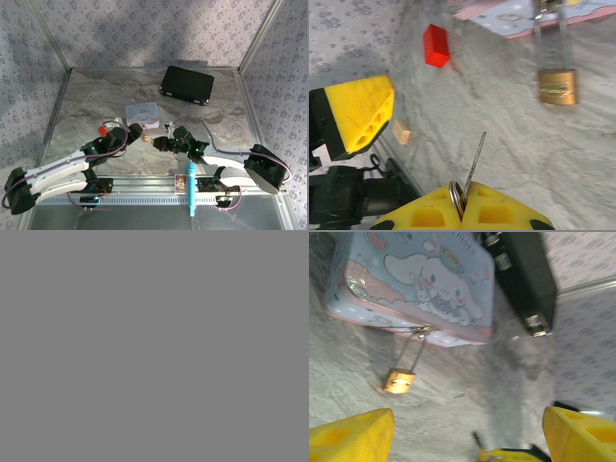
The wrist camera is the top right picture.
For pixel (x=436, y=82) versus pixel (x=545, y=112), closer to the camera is pixel (x=545, y=112).
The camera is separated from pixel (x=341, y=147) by 16.4 cm.
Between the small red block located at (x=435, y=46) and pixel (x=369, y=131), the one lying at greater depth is the small red block located at (x=435, y=46).
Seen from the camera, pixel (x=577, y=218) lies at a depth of 15.5 cm.
